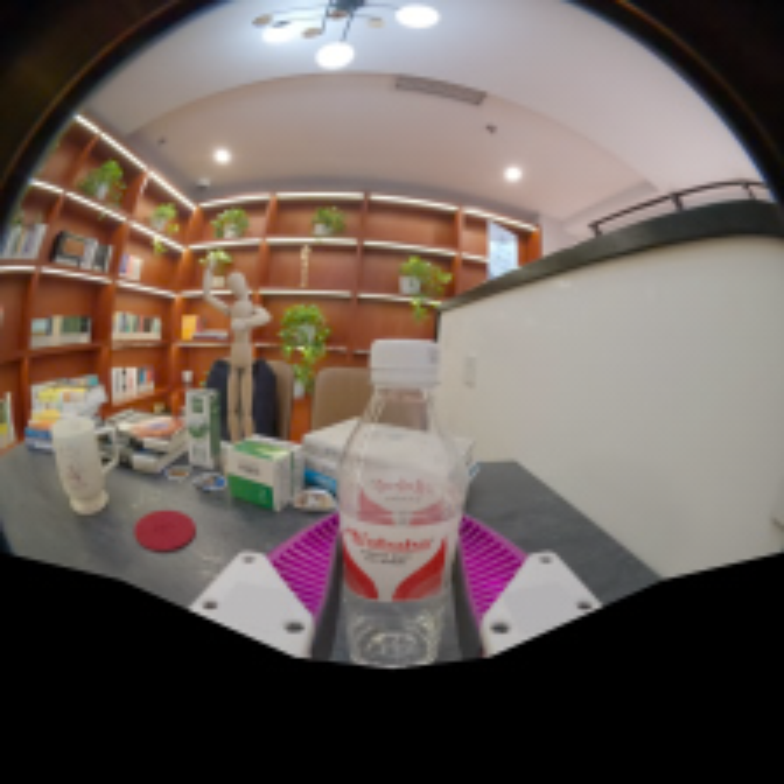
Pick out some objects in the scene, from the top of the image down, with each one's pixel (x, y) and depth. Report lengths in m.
green potted plant: [327, 218]; 2.076 m
green potted plant: [162, 218]; 1.549 m
green potted plant: [232, 222]; 1.961 m
green potted plant: [215, 257]; 2.026 m
green potted plant: [418, 278]; 2.200 m
wooden mannequin figure: [246, 316]; 0.418 m
book: [190, 323]; 2.104 m
green potted plant: [306, 330]; 2.148 m
brown chair: [285, 376]; 1.069 m
brown chair: [341, 393]; 1.021 m
green and white box: [201, 407]; 0.430 m
green and white box: [264, 474]; 0.357 m
red round coaster: [162, 530]; 0.253 m

